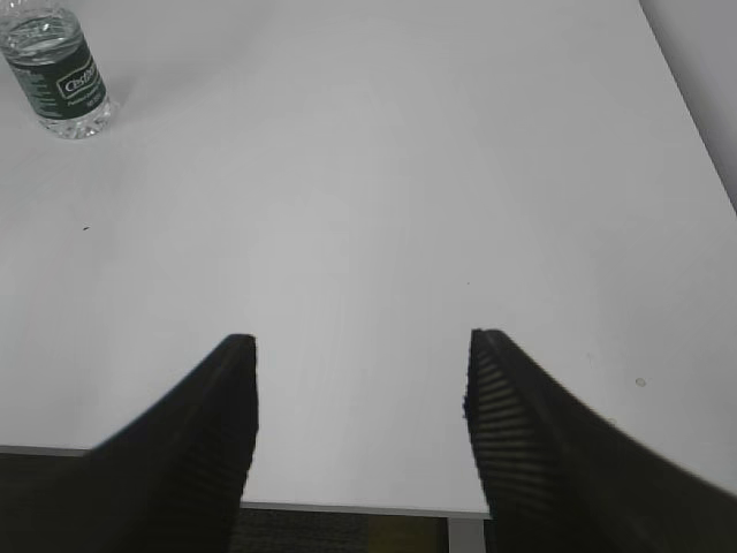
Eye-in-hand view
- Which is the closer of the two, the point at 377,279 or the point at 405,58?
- the point at 377,279
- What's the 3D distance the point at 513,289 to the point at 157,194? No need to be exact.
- 0.30 m
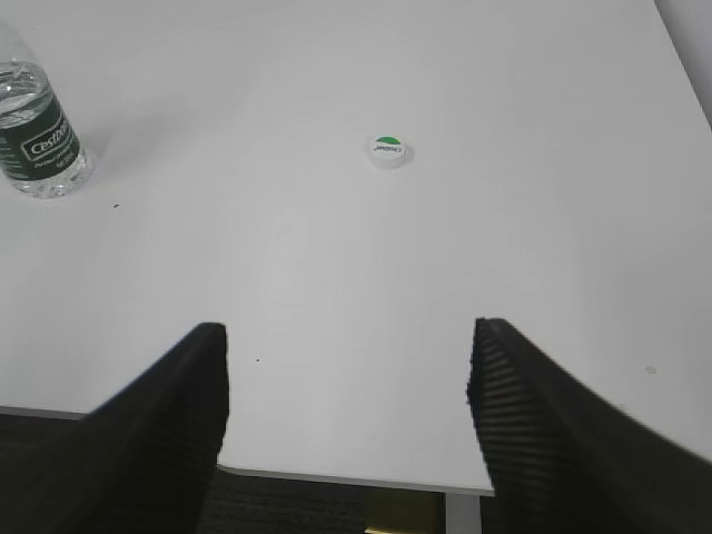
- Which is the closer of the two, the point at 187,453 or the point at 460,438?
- the point at 187,453
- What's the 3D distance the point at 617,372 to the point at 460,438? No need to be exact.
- 0.13 m
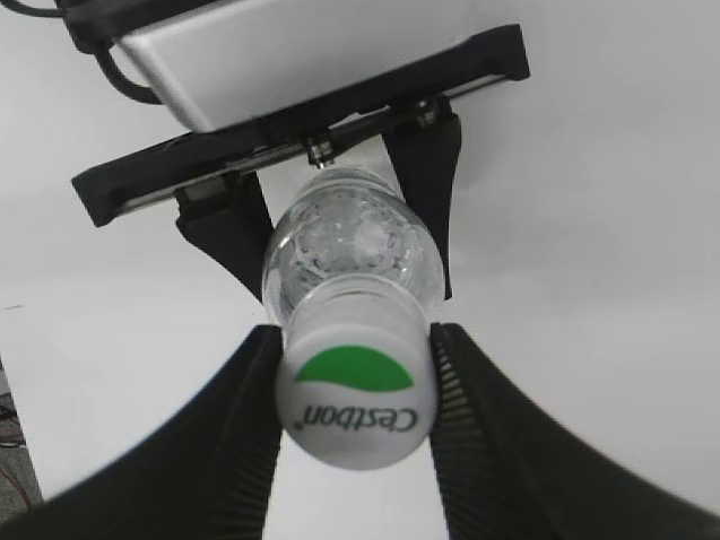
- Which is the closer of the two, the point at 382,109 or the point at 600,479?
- the point at 600,479
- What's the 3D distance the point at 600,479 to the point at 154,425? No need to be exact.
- 0.28 m
